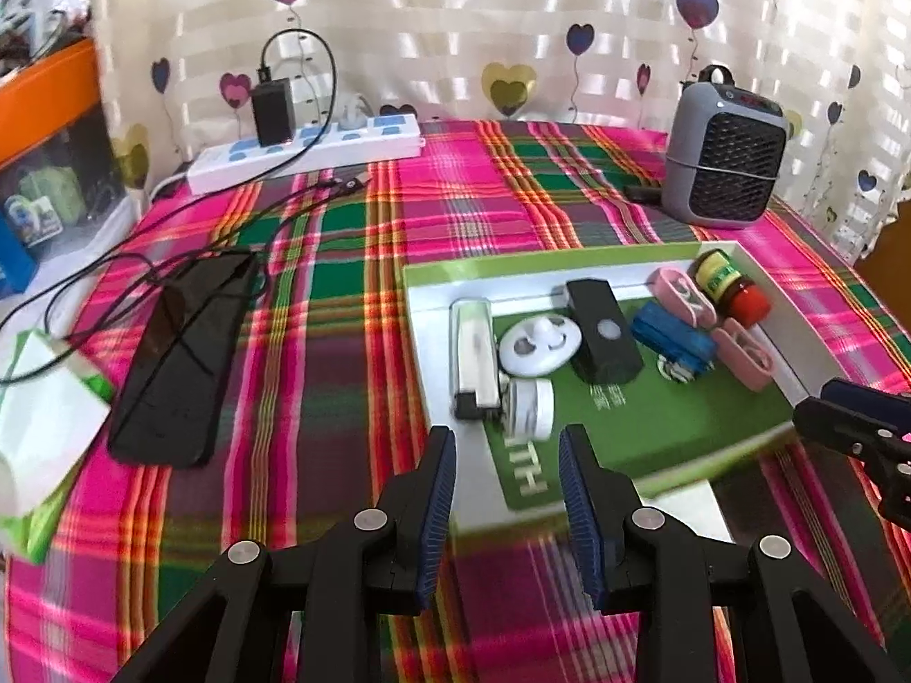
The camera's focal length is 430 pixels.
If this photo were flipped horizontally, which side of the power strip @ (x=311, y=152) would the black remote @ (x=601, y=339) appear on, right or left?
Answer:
Left.
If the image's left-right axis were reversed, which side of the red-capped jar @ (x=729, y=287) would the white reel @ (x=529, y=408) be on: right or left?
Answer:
Right.
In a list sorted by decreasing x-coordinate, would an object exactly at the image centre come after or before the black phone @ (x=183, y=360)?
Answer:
Before.
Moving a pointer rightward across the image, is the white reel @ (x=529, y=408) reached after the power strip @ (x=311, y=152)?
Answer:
Yes.
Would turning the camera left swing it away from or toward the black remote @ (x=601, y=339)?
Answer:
Away from.
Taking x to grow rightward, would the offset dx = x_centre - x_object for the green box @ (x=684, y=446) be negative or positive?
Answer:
Negative.
